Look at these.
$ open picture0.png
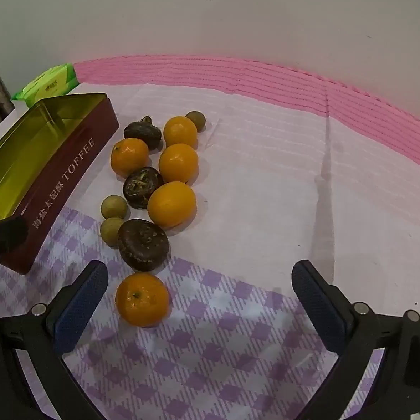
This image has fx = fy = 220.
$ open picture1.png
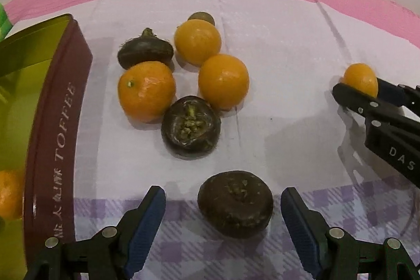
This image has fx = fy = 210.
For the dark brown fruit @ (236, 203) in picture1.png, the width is 0.04 m.
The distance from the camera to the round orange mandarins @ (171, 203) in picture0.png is 0.17 m.
